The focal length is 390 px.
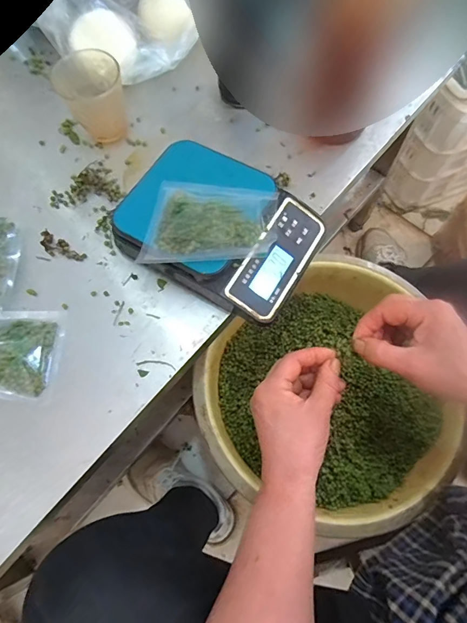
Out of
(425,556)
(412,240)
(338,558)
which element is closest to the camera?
(425,556)

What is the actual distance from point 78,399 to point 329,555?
0.593 metres

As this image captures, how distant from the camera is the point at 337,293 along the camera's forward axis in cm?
64.6

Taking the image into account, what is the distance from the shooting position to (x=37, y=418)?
0.412 metres

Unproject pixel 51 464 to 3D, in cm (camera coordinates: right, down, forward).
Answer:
(-18.3, 15.4, 39.6)

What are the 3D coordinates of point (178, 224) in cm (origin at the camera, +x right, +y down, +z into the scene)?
(-5.7, -8.9, 40.5)

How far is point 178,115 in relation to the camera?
565 millimetres

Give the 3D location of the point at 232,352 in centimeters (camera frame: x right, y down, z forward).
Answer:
(-0.1, 6.2, 60.4)

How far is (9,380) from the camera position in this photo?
40.8 centimetres

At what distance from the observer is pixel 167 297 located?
457mm

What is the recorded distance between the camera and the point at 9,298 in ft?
1.505

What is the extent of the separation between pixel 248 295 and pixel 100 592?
0.296m

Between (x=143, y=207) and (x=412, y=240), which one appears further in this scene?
(x=412, y=240)

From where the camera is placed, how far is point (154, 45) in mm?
517

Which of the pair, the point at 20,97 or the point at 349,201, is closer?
the point at 20,97

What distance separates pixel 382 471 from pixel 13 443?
1.515ft

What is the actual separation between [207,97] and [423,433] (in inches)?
22.38

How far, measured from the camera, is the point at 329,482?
510 mm

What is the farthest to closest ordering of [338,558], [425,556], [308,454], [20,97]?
[338,558], [20,97], [425,556], [308,454]

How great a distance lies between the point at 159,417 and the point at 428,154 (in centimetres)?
77.9

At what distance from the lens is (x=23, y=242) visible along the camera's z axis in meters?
0.488

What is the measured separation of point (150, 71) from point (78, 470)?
49.6 cm

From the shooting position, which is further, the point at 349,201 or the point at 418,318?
the point at 349,201
